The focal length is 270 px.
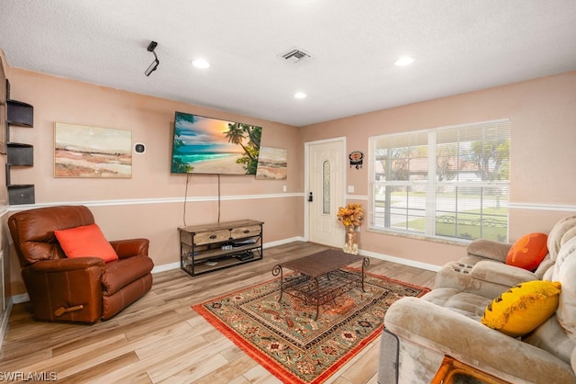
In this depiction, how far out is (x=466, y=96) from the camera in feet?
11.7

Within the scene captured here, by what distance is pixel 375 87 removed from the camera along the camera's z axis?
11.0ft

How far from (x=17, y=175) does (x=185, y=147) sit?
5.89 ft

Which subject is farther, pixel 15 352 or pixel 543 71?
pixel 543 71

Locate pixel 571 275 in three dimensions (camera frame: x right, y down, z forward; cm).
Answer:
(124, 36, 117)

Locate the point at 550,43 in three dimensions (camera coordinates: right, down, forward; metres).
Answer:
(2.25, -1.27, 2.29)

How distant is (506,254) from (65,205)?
189 inches

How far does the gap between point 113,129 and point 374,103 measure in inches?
144

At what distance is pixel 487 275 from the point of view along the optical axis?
210 cm

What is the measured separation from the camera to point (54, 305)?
2.34 m

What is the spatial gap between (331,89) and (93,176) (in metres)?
3.18

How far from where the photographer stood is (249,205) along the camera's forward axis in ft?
16.1

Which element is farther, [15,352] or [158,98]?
[158,98]

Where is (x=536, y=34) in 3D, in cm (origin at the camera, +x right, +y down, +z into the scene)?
(199, -126, 214)

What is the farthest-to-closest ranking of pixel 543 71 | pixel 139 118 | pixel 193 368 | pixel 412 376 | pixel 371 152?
1. pixel 371 152
2. pixel 139 118
3. pixel 543 71
4. pixel 193 368
5. pixel 412 376

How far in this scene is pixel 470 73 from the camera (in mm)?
2896

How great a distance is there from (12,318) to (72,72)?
8.29ft

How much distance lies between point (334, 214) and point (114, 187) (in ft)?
12.0

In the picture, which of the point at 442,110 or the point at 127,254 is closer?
the point at 127,254

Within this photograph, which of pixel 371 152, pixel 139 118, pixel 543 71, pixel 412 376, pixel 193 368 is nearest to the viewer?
pixel 412 376

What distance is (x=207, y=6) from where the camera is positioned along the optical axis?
1804mm

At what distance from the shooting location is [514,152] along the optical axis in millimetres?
3235

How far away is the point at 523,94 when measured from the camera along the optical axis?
3.14 m
